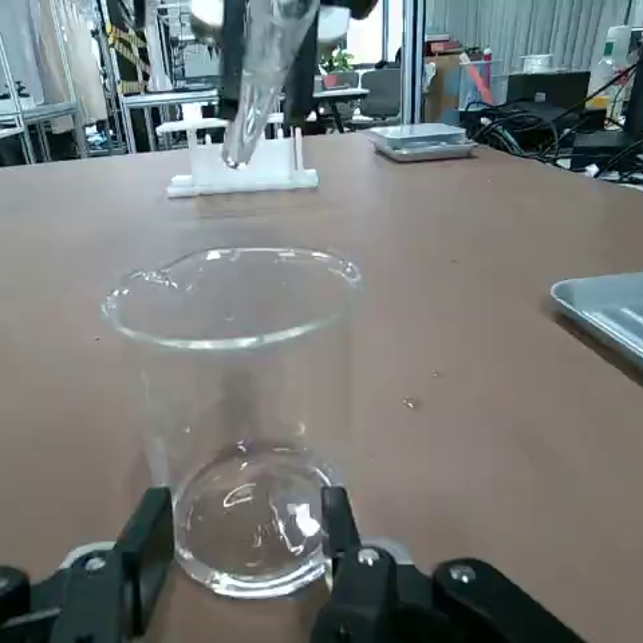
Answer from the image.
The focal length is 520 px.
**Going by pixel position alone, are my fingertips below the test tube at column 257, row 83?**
yes

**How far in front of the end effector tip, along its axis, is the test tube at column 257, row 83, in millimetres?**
173

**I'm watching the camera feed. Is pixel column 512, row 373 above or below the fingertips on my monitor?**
above

